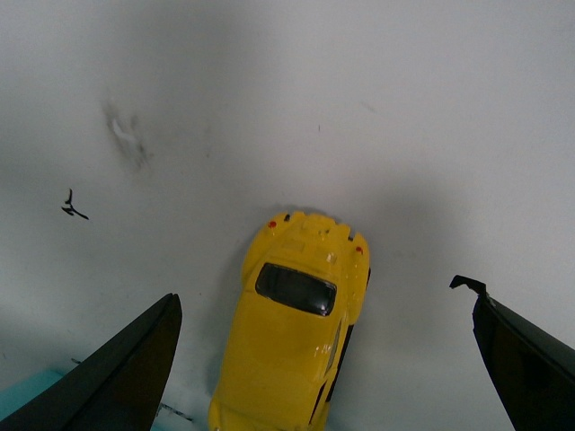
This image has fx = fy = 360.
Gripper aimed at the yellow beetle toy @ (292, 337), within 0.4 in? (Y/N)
N
